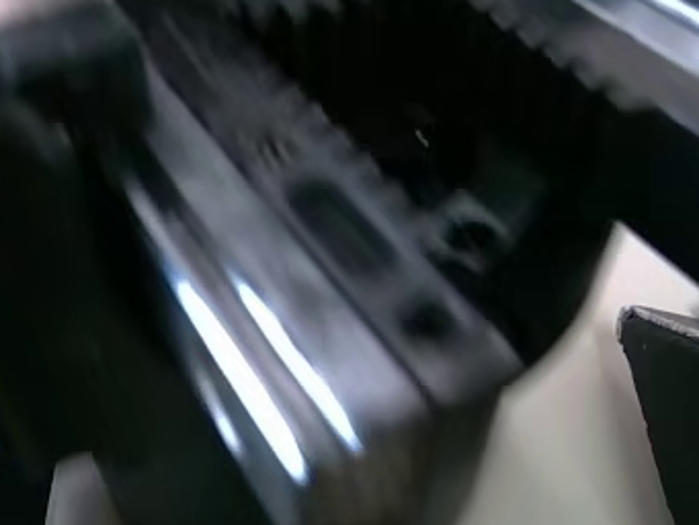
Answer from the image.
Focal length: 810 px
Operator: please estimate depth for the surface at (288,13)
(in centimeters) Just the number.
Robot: 6.4
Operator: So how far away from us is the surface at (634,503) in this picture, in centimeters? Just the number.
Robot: 9.8
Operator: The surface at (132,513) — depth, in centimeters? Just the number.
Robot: 8.6
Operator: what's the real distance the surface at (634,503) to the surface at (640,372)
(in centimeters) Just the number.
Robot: 1.6
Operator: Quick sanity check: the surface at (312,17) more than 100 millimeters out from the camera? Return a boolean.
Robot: False
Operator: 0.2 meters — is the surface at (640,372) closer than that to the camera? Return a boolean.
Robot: True
